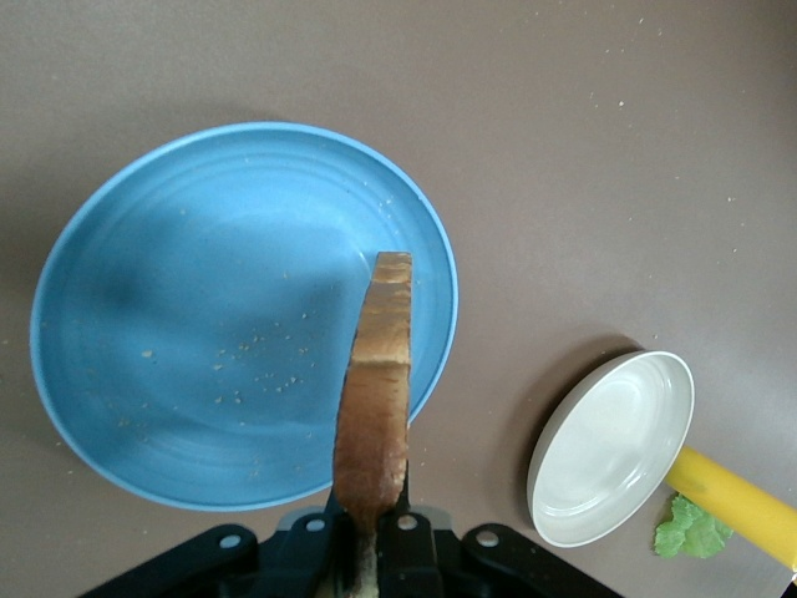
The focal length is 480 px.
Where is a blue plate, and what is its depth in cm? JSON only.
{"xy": [201, 293], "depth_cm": 22.7}
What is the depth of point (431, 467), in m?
0.36
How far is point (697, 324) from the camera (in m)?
0.47
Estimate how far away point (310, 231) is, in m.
0.24
